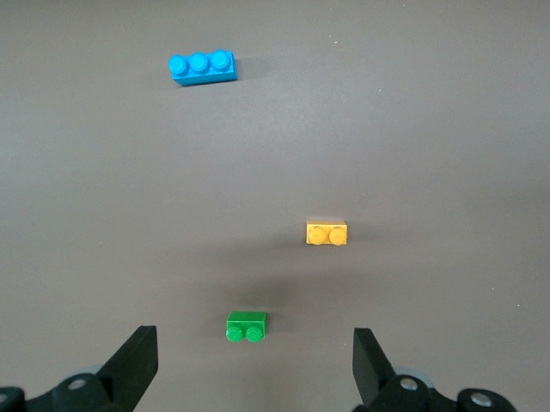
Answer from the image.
Would moving the gripper rightward in the image take it from the blue brick located at 201,68 toward the yellow block located at 321,232?

Yes.

Which side of the blue brick located at 201,68, right or left from the camera's view, is farther from the yellow block located at 321,232 for a hand to reach in?

Left.

